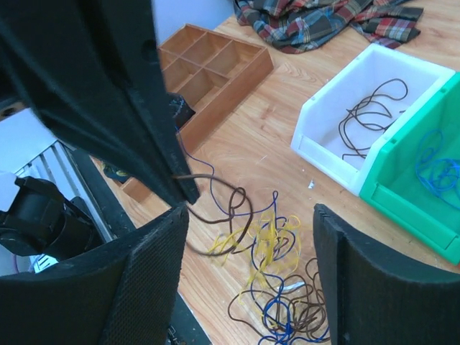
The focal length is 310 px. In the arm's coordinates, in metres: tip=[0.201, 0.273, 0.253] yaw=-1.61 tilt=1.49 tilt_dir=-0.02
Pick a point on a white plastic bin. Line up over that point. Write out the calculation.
White plastic bin: at (382, 64)
Spot straight below the gripper: (321, 312)
Offset right in the image ≈ 0.125 m
Offset up in the image ≈ 0.296 m
Image right, in the arm's axes = (cos(yaw), sin(yaw)) = (cos(-1.61), sin(-1.61)) = (-0.039, -0.999)
Image up, in the arm's axes = (-sin(yaw), cos(yaw)) = (0.999, -0.039)
Move = offset right · image right + offset up · image up = 0.125 · (-0.039, -0.999) + 0.296 · (0.999, -0.039) = (0.291, -0.136) m
Target = tip + move = (0.201, 0.273) + (0.291, -0.136) = (0.492, 0.137) m
Length of the move = √(0.291² + (-0.136)²) = 0.321 m
Already lined up (within 0.02 m)? 0.321 ≥ 0.02, so no
